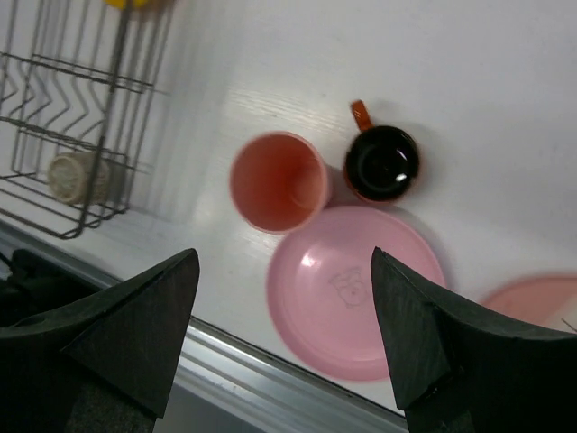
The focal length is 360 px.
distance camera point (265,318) The depth is 44.9 cm.
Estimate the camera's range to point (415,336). Approximately 9.2 cm.
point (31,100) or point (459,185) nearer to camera Point (459,185), I think.
